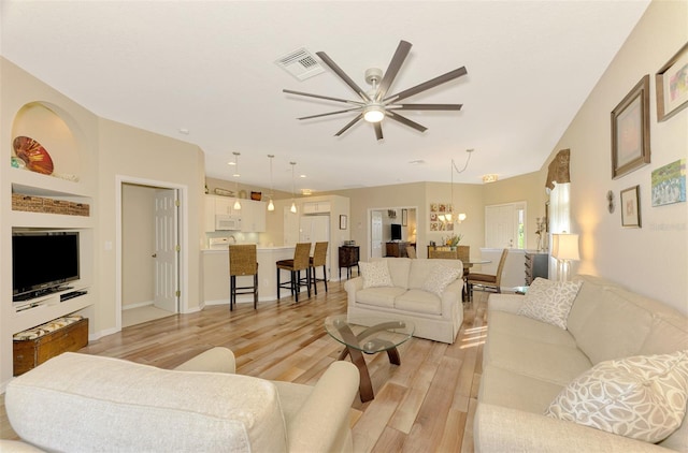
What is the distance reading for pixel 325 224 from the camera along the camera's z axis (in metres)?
7.61

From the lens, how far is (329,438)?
95 centimetres

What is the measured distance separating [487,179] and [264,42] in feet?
17.2

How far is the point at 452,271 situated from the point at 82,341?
4443mm

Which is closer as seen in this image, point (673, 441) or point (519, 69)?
point (673, 441)

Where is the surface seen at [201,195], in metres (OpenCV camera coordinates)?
(-2.43, -0.52, 4.64)

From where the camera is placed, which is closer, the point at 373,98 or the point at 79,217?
the point at 373,98

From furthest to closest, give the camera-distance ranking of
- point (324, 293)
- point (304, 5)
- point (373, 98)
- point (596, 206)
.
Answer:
point (324, 293)
point (596, 206)
point (373, 98)
point (304, 5)

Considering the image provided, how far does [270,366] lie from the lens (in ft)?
8.70

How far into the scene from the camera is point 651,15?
5.79ft

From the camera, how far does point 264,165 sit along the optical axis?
570 cm

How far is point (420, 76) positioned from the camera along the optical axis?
2.51 m

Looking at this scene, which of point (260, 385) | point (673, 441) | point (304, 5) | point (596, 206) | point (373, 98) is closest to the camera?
point (260, 385)

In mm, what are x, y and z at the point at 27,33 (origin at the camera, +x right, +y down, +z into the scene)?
(-2331, -1421, 2008)

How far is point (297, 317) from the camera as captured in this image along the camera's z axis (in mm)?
4141

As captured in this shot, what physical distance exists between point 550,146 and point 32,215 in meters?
6.67

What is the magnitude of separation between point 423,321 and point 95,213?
167 inches

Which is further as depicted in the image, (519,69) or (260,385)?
(519,69)

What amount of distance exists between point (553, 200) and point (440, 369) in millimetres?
3497

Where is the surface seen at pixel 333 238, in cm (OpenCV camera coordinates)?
(-28, 34, 755)

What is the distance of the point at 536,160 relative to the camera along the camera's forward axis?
528cm

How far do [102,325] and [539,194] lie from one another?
8052 millimetres

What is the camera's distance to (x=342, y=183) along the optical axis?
24.8 ft
